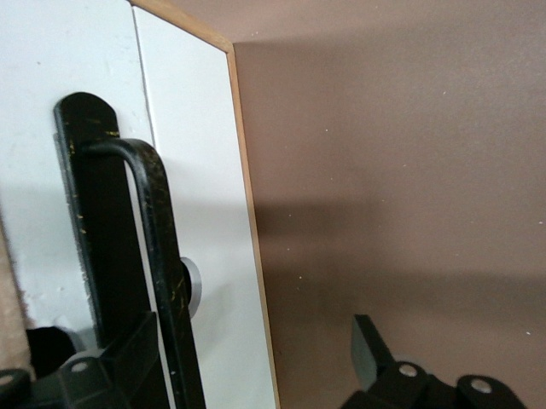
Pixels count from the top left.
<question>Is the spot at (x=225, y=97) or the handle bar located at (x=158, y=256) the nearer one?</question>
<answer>the handle bar located at (x=158, y=256)</answer>
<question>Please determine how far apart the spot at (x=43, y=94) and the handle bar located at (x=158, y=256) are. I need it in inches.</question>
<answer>3.2 in</answer>
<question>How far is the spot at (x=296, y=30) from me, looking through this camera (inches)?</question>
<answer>10.0 in</answer>
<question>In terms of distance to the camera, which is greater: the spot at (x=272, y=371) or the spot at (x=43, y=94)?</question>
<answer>the spot at (x=272, y=371)</answer>
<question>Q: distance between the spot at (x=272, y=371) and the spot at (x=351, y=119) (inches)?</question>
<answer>9.2 in</answer>
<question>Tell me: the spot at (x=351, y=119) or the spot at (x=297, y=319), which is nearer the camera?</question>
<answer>the spot at (x=351, y=119)</answer>
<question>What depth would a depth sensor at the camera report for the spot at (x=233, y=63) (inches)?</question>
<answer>10.8 in</answer>
